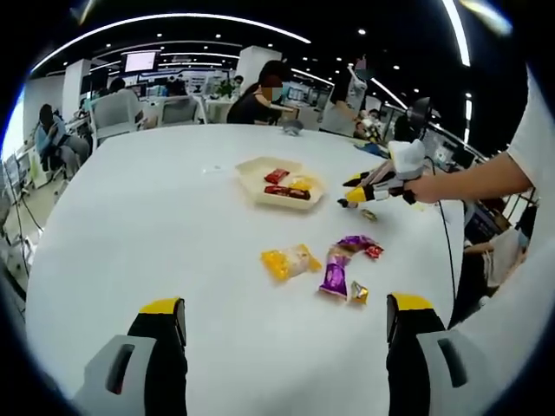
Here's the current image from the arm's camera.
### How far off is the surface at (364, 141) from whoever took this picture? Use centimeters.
roughly 150.3 centimeters

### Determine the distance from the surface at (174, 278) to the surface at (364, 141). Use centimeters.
roughly 175.8 centimeters

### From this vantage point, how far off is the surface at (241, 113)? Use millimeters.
roughly 986 millimeters

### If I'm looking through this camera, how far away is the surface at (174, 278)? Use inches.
roughly 7.4 inches

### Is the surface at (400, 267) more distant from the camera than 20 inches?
no

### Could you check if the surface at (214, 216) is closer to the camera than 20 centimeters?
no

